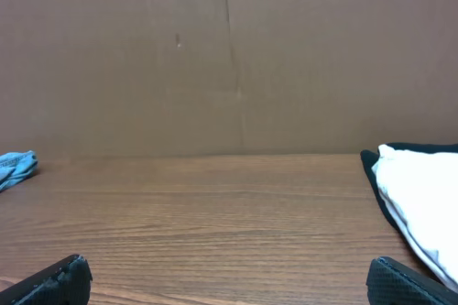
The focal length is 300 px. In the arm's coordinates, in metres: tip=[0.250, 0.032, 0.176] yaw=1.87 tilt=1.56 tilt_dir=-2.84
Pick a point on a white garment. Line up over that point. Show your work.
White garment: pixel (452, 194)
Spot straight below the gripper: below the picture
Offset right in the picture ~ 0.273 m
Offset up in the picture ~ 0.255 m
Picture right, in the arm's axes = (cos(yaw), sin(yaw)) = (cos(1.87), sin(1.87)) = (-0.295, 0.956)
Picture up, in the arm's axes = (-sin(yaw), cos(yaw)) = (-0.956, -0.295)
Move = offset right * picture right + offset up * picture up = 0.273 * (-0.295, 0.956) + 0.255 * (-0.956, -0.295) = (-0.324, 0.186) m
Goal = tip + move = (0.250, 0.032) + (-0.324, 0.186) = (-0.074, 0.218) m
Length of the move = sqrt((-0.324)**2 + 0.186**2) = 0.374 m
Lined up before the move (within 0.02 m)? 0.374 >= 0.02, so no
